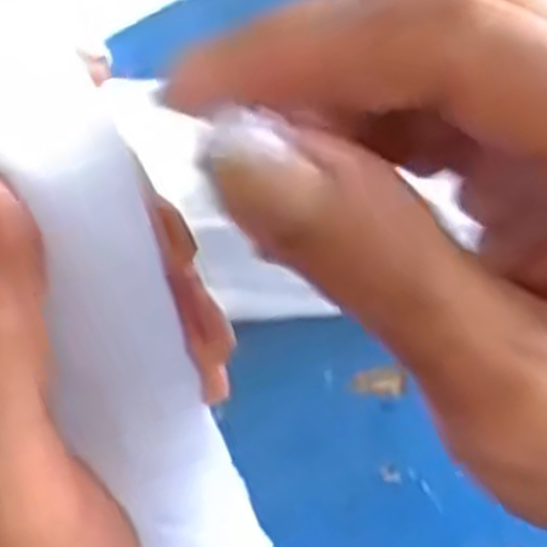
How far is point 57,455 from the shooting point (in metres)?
0.152

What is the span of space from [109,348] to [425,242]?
6.1cm

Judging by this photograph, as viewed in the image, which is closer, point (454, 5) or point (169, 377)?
point (454, 5)

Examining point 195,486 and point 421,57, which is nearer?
point 421,57

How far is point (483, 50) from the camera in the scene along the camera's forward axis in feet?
0.457

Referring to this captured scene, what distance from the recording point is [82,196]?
0.497 feet

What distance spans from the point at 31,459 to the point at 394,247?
0.062 m

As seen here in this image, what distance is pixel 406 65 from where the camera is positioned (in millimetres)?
142

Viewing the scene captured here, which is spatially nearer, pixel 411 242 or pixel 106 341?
pixel 411 242

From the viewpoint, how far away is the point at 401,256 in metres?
0.142

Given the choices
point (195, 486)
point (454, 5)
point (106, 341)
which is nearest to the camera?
point (454, 5)

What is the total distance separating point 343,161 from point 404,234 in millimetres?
13

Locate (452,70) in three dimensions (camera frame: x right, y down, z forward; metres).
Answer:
(0.025, -0.028, 0.141)

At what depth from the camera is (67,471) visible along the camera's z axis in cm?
15.2

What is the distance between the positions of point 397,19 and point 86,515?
0.283 ft

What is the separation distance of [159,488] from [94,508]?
0.048 metres

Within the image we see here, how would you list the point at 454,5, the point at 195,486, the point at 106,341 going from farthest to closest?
the point at 195,486 → the point at 106,341 → the point at 454,5

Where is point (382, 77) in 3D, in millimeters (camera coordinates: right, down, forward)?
(15, -28, 143)

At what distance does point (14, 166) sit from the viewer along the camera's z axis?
14.1cm

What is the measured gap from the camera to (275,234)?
142 millimetres

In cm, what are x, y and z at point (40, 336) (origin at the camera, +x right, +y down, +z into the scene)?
(-3.5, 0.9, 15.0)

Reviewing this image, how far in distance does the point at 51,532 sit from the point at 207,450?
5.9cm

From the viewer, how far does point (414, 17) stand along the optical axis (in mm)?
140
